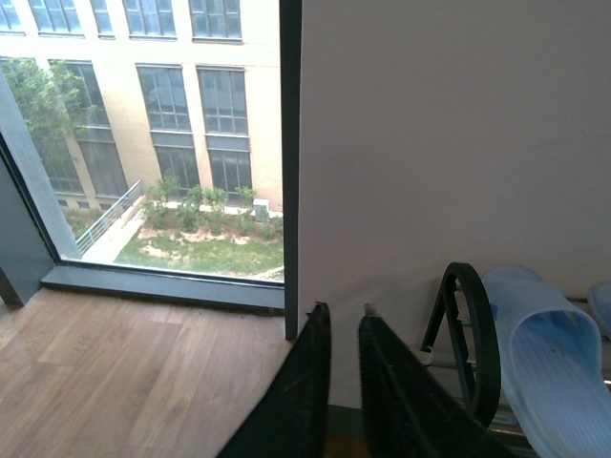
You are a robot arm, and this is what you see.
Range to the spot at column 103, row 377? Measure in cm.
88.5 cm
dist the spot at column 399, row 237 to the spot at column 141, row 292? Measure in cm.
85.3 cm
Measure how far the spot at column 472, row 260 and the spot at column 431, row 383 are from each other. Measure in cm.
45.0 cm
